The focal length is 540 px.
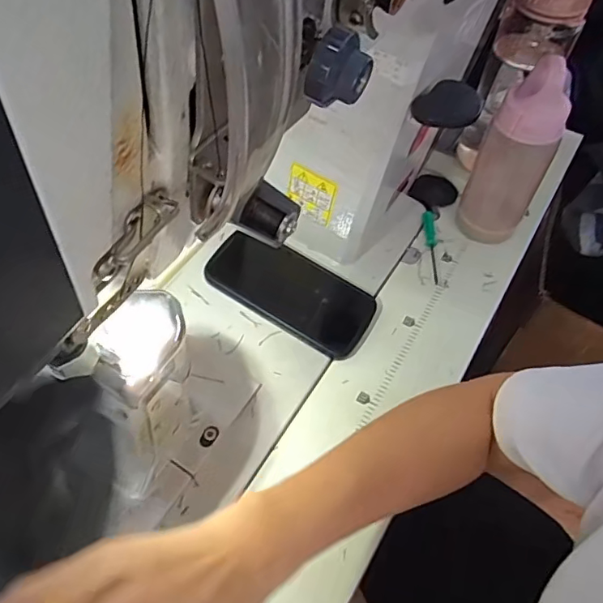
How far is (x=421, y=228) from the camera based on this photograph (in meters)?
0.607

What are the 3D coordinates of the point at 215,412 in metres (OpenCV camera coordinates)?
(-0.074, 0.096, 0.460)

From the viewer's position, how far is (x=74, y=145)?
0.127 metres

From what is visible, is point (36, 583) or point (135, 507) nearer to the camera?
point (36, 583)

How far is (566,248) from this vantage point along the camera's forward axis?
79.5cm

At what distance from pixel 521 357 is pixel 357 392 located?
371 millimetres

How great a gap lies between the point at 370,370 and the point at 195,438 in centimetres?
17.2

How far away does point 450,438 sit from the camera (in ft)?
1.185

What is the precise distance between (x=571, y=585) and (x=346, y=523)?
14.0 centimetres

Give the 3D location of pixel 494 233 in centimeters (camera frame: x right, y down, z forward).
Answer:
(21.3, -7.5, 59.0)

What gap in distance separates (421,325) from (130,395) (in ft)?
1.054

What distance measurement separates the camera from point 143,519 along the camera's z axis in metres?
0.410

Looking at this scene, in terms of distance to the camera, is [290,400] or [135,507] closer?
[135,507]

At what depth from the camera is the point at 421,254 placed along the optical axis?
58.9 cm

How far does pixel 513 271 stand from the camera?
569 mm

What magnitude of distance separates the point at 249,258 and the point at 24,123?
0.519 m

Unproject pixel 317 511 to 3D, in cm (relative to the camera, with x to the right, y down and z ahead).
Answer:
(0.9, 12.2, 31.3)

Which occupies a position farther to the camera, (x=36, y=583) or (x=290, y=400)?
(x=290, y=400)

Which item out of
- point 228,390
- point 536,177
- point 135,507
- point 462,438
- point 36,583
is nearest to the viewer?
point 36,583

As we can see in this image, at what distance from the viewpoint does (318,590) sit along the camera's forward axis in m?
0.409

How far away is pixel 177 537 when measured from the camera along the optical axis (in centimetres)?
26.6

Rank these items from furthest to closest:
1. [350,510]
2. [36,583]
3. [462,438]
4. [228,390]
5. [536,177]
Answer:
[536,177] > [228,390] > [462,438] > [350,510] > [36,583]

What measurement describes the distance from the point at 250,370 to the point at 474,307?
0.778 ft
